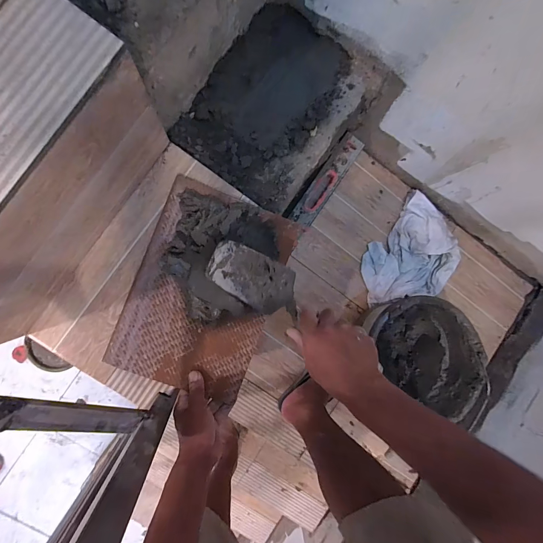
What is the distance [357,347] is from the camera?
393mm

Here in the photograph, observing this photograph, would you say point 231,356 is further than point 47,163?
Yes

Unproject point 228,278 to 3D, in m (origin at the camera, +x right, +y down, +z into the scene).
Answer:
(-0.070, 0.012, 0.502)

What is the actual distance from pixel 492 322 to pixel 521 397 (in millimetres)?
222

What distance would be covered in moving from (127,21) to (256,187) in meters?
0.30

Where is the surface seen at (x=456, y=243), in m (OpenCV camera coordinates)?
(0.488, -0.075, 0.825)

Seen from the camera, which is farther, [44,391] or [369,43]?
[44,391]

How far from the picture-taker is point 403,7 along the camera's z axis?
1.521ft

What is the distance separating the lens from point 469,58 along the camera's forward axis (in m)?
0.47

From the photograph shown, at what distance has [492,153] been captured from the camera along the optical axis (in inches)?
23.51

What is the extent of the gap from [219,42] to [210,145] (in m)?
0.16

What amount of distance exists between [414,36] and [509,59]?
0.14 m

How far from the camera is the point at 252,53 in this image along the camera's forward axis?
0.58 m

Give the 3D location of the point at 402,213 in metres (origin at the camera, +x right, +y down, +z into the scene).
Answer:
(0.355, -0.156, 0.842)

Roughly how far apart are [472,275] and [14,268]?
1.05 metres

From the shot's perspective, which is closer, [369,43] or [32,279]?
[32,279]

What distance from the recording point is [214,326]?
1.748 ft

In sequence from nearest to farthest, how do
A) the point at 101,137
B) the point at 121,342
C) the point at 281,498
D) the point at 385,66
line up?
the point at 101,137
the point at 121,342
the point at 385,66
the point at 281,498

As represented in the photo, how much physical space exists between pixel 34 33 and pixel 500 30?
55.5cm

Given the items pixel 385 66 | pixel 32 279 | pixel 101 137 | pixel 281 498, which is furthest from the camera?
pixel 281 498

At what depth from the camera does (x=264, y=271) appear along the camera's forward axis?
483mm

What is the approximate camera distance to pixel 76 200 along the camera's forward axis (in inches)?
15.35

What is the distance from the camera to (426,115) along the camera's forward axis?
1.986 ft
